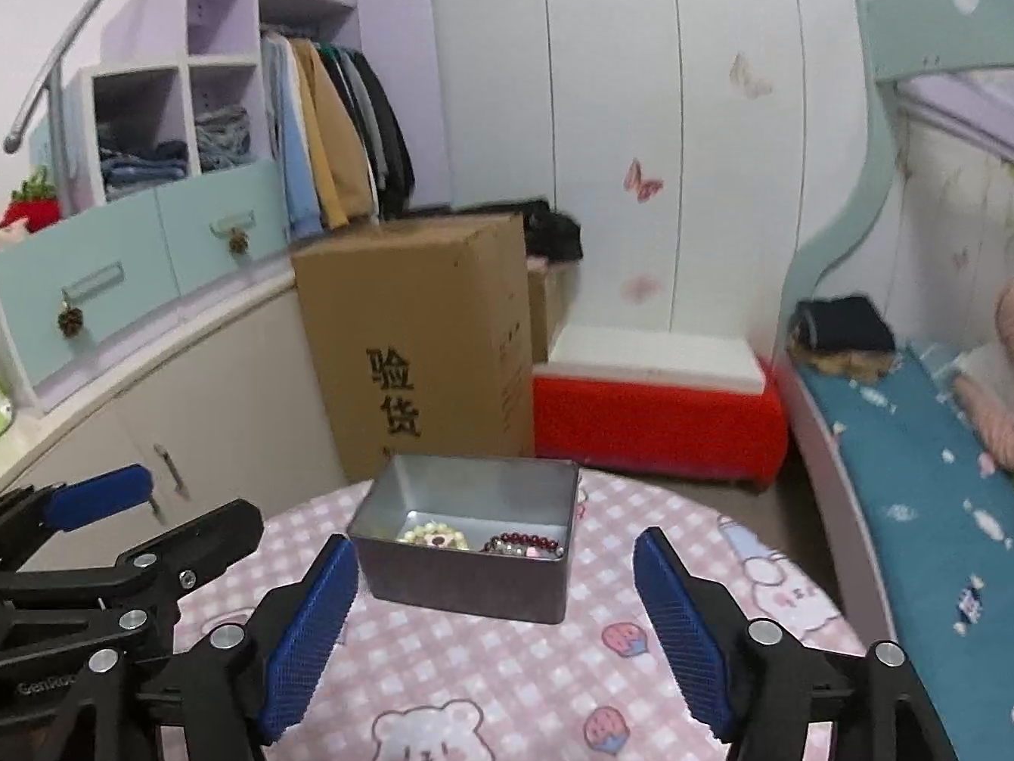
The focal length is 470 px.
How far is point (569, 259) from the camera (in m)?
1.31
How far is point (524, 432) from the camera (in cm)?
126.2
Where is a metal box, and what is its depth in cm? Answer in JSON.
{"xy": [484, 497], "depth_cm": 37.5}
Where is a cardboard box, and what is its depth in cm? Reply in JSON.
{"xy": [413, 309], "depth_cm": 91.0}
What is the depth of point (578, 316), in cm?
158.8
